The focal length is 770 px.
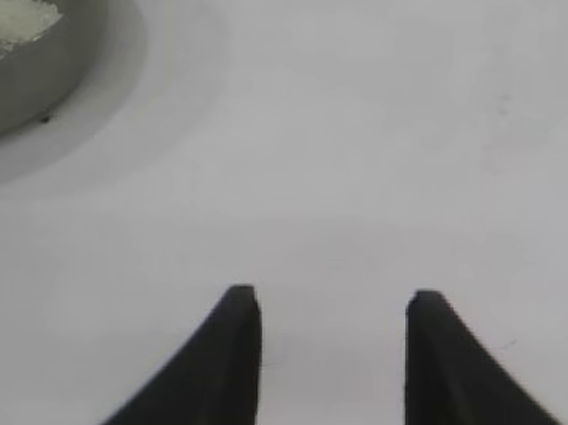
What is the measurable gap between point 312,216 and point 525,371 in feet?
0.418

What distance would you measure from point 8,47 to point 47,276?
16.7cm

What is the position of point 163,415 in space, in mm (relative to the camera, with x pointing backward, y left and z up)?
(-86, 13, -21)

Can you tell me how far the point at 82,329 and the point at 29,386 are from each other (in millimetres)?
32

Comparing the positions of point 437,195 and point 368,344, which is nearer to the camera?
point 368,344

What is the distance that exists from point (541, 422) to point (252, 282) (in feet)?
0.978

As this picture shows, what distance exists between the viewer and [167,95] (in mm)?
457

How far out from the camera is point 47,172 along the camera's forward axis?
0.429 meters

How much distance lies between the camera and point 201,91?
458 mm

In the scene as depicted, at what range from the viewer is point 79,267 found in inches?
15.45

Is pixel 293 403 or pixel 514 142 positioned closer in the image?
pixel 293 403

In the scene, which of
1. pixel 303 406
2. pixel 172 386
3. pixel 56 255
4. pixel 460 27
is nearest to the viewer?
pixel 172 386

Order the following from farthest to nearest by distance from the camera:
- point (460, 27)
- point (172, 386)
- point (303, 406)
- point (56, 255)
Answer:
1. point (460, 27)
2. point (56, 255)
3. point (303, 406)
4. point (172, 386)

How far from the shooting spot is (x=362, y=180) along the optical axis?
16.21 inches

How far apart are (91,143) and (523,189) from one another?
0.238m

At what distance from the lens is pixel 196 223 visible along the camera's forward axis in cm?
40.3

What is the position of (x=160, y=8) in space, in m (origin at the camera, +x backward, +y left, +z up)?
(-0.504, 0.081, 0.134)

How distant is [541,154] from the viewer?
1.358 ft

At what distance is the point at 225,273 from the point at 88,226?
0.254 ft

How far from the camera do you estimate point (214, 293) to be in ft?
1.241

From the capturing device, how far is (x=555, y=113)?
431mm

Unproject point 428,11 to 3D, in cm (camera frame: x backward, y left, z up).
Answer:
(-48.8, -9.4, 13.0)

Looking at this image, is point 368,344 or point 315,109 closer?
point 368,344
